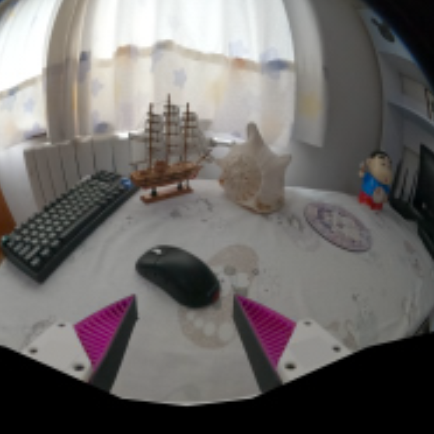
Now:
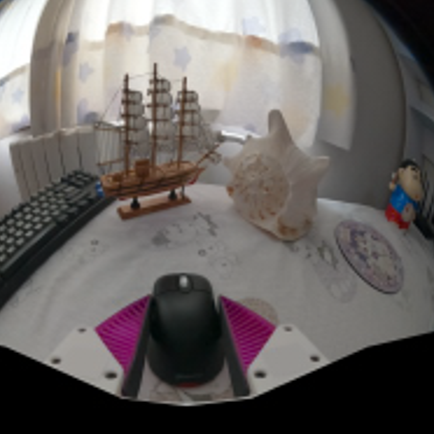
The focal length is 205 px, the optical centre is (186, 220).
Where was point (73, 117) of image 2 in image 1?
[89, 127]
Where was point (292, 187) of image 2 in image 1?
[264, 176]
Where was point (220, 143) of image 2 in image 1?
[213, 147]
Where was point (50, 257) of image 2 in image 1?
[96, 229]
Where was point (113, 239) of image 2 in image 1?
[142, 215]
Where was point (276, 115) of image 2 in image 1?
[252, 126]
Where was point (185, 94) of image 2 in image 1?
[188, 114]
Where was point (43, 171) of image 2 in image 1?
[58, 174]
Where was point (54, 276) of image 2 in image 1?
[103, 239]
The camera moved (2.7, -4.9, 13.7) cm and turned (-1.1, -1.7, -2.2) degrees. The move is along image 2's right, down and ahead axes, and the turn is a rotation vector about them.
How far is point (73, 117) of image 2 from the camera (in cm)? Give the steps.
Same point in image 1: (89, 127)
Lens distortion: too large to triangulate
Estimated depth ≈ 51.7 cm
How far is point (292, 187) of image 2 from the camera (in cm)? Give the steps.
Same point in image 1: (264, 176)
Lens distortion: too large to triangulate
Estimated depth ≈ 28.0 cm
